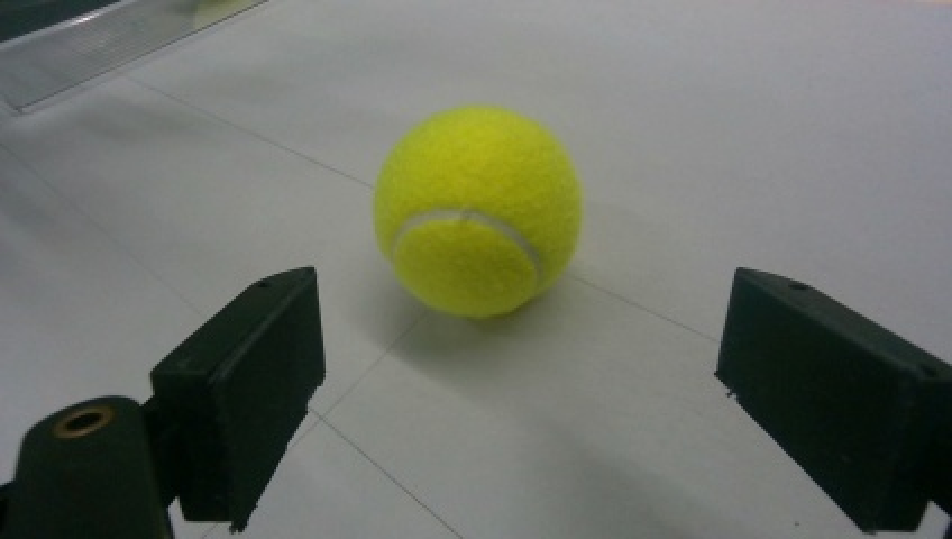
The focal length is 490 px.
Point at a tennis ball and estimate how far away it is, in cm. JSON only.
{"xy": [477, 196], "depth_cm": 13.0}
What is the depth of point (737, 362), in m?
0.081
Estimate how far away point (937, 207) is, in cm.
18.5
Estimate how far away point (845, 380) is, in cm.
6.2
